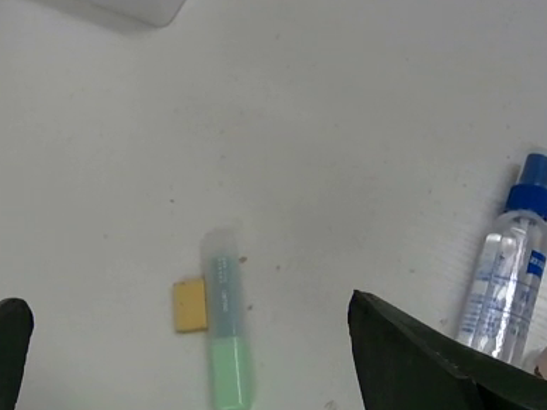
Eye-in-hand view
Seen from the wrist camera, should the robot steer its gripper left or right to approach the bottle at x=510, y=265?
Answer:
right
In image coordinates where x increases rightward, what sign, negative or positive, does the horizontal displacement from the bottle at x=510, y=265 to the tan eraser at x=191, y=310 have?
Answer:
negative
